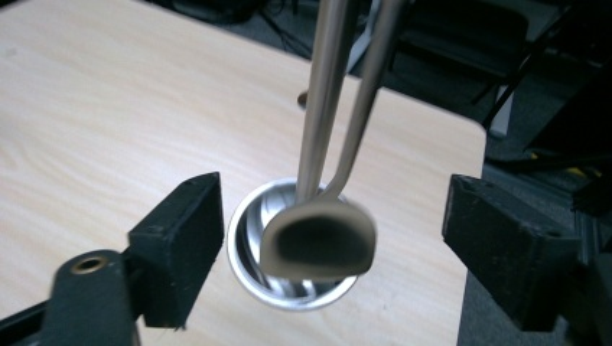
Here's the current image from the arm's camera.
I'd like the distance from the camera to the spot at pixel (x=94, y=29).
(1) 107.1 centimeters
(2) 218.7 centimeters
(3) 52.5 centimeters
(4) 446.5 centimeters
3
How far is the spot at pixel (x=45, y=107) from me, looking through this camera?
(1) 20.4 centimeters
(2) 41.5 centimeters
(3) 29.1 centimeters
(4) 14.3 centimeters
2
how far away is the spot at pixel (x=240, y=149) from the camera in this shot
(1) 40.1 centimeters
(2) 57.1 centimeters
1
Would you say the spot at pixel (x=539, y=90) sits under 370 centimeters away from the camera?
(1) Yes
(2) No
1
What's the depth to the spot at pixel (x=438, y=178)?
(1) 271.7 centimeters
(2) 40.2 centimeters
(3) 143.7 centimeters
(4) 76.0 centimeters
2
